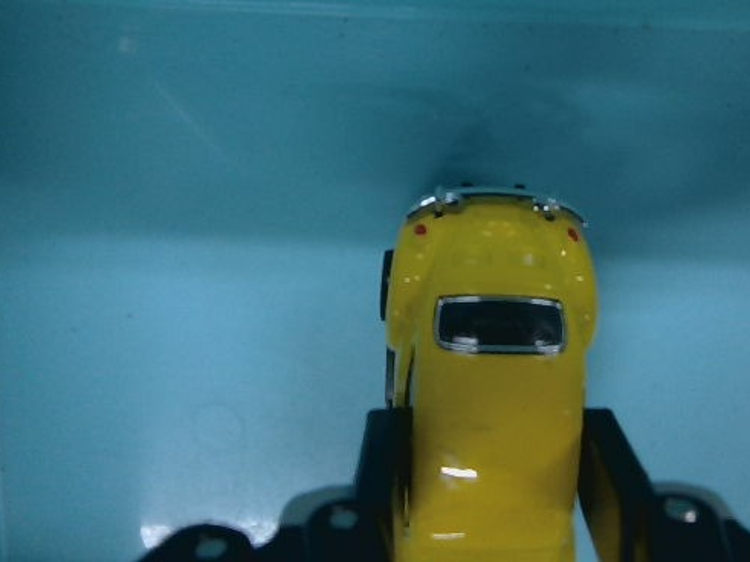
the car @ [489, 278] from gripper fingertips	4.4 centimeters
